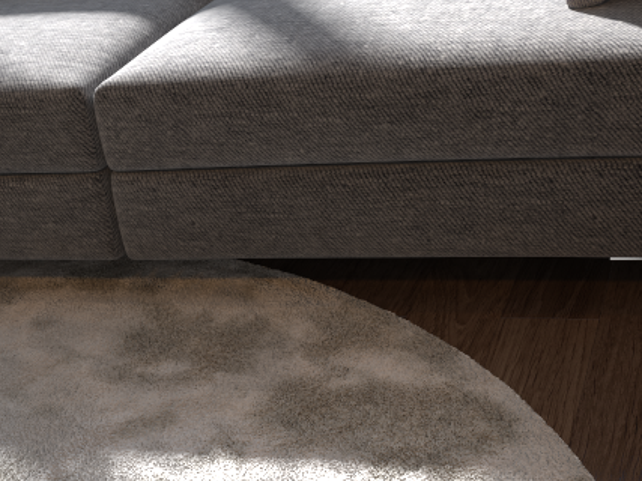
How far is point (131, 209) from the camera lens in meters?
2.16

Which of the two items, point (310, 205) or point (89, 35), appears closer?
point (310, 205)

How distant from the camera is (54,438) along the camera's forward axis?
6.13 feet

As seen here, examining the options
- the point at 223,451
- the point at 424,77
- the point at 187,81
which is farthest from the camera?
the point at 187,81

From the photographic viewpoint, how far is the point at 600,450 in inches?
65.9

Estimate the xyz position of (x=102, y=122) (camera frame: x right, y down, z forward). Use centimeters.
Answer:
(-35, -19, 211)

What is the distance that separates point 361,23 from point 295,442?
70 cm

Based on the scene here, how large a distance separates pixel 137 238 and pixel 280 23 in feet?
1.39

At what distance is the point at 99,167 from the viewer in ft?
7.10

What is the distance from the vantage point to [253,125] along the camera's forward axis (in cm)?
203

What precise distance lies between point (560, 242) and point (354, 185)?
32 centimetres

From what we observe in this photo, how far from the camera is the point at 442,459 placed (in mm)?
1686

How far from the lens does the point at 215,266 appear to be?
2361mm

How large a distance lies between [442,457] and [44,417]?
0.61 m

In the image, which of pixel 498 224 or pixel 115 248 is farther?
pixel 115 248

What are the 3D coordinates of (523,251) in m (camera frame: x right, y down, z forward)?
(0.30, 0.02, 1.99)

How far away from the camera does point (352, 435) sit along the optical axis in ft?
5.81

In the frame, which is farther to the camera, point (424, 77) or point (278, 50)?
point (278, 50)

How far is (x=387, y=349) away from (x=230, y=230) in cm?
33

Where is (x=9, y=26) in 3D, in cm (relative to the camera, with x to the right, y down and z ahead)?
(-57, -39, 244)

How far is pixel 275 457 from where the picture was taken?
1.74m

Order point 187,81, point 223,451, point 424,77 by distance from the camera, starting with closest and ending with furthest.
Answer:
1. point 223,451
2. point 424,77
3. point 187,81

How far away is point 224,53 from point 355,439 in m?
0.68
